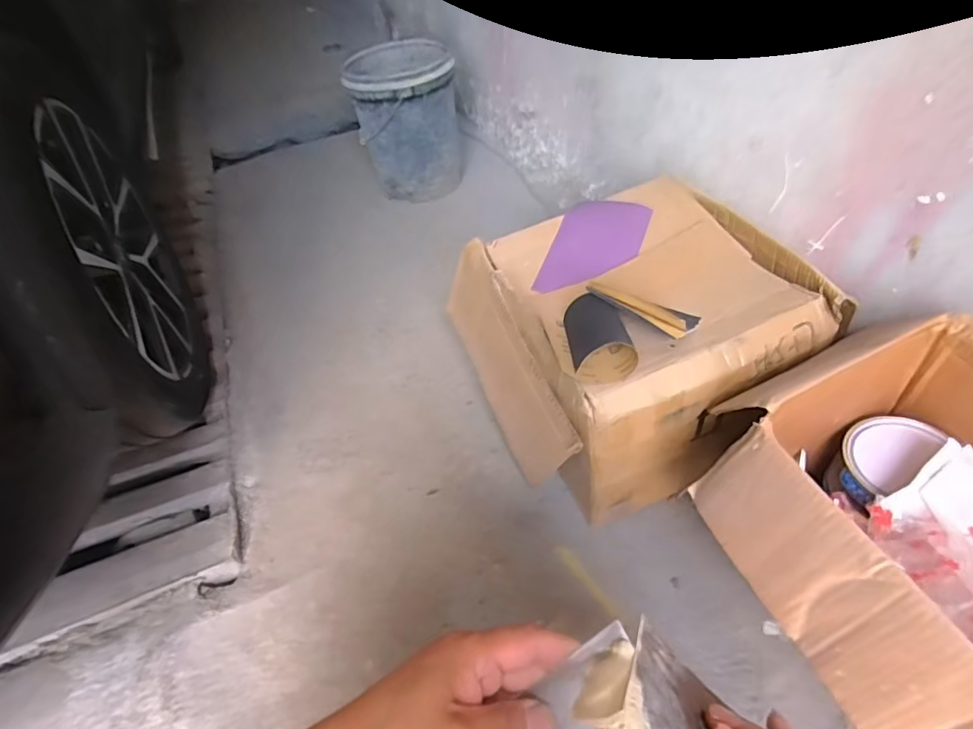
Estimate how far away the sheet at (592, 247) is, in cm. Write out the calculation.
Edge pixels: (533, 290), (651, 209)
Real size ≈ 23.6 cm
Size in pixels = sqrt((651 - 533)^2 + (290 - 209)^2) = 143 px
Focal length ≈ 520 px
Depth = focal length * real size / size in pixels = 520 * 23.6 / 143 = 85.8 cm
